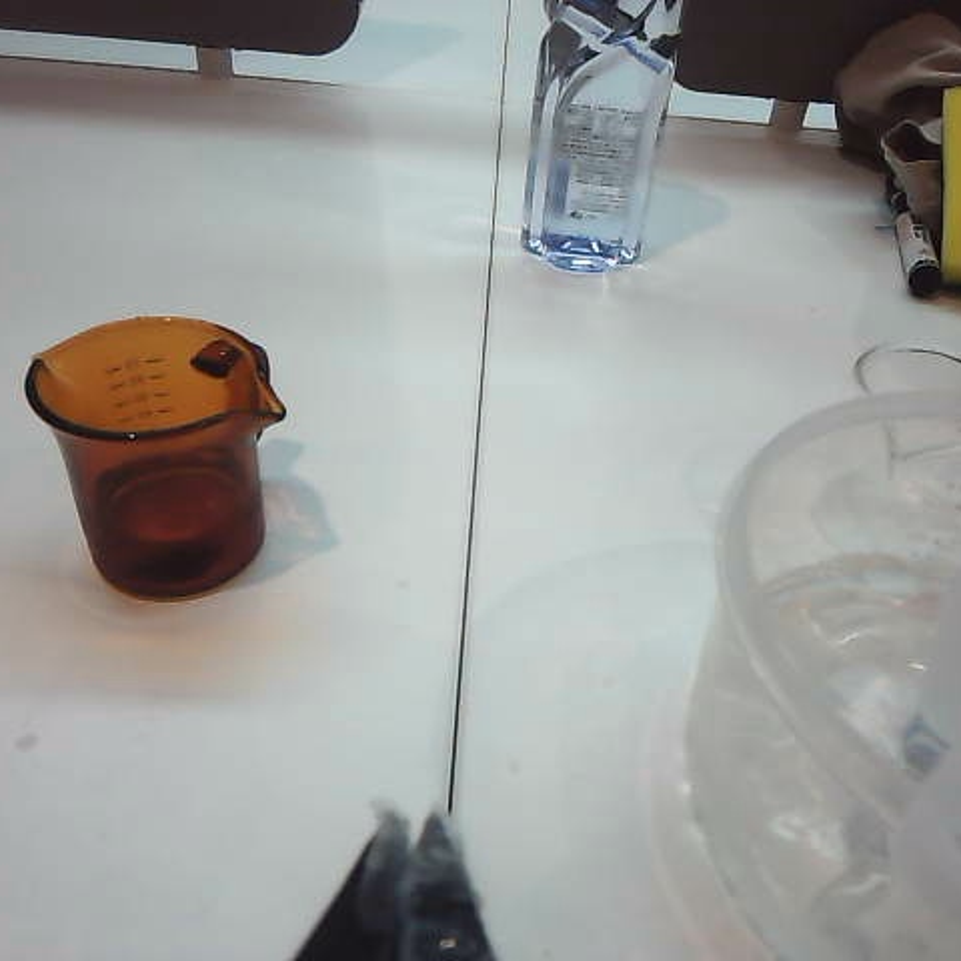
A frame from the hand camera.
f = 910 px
Could you estimate the x, y, z coordinates of the small amber measuring cup relative to the camera? I'd like them in inches, and the axes are x forward, y left, z up. Answer: [10.8, 4.1, 0.9]
